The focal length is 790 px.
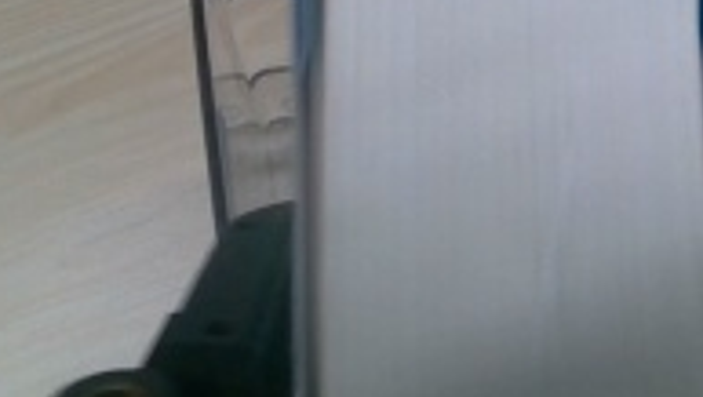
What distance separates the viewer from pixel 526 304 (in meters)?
0.07

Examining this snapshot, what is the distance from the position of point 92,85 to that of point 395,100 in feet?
0.88

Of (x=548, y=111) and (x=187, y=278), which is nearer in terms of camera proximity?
(x=548, y=111)

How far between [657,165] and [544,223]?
0.037ft

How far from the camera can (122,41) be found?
0.32 m

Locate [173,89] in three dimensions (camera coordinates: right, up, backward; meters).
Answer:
(-0.071, 0.043, -0.316)

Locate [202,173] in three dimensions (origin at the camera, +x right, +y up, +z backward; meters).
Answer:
(-0.058, 0.010, -0.309)

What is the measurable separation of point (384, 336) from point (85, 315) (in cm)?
24.9

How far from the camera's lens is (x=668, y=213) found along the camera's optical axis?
6.9 centimetres

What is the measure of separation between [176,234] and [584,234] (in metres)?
0.25

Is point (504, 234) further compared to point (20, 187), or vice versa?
point (20, 187)

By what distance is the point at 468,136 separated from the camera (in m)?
0.07

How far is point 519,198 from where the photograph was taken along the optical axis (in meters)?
0.07

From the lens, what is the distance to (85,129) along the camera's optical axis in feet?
1.02

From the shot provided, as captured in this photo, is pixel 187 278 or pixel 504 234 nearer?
pixel 504 234

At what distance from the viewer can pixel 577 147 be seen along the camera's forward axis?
0.228 ft

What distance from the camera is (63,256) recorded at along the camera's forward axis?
29.9 cm

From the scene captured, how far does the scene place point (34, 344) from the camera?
29.0cm

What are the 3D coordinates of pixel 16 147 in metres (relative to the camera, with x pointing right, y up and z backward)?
(-0.129, 0.020, -0.308)
